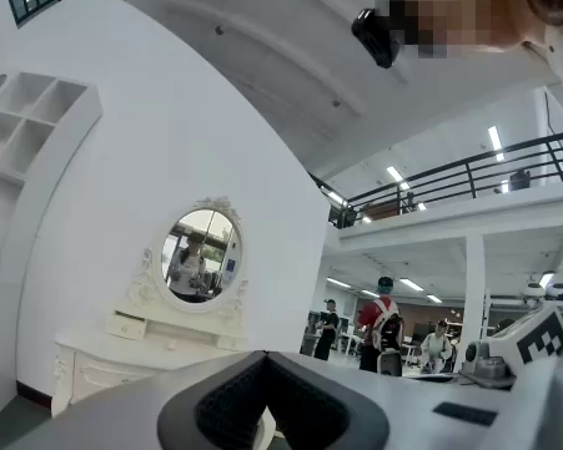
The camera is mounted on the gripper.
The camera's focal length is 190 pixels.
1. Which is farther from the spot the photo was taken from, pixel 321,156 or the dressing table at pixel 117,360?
pixel 321,156
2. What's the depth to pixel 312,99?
4.33 metres
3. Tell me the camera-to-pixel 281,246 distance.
1.33 metres
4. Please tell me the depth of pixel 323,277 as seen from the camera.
4.89 metres
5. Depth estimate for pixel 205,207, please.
1.07 metres
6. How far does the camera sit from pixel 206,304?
0.95 metres
